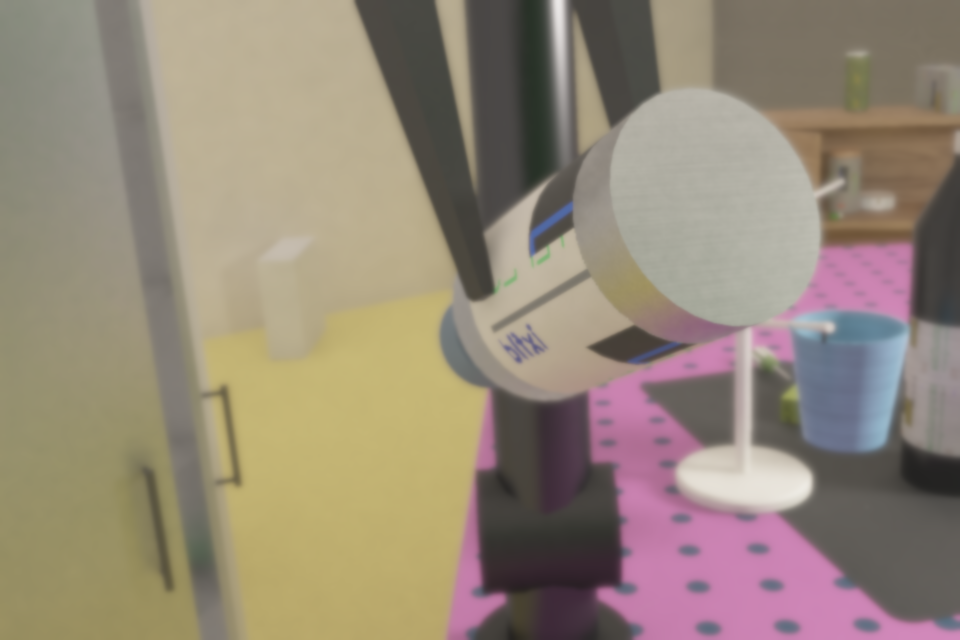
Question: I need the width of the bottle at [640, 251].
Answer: 4.8 centimeters

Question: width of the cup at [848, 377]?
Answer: 7.3 centimeters

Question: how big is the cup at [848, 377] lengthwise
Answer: 11.8 centimeters

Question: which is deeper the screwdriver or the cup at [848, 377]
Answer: The screwdriver

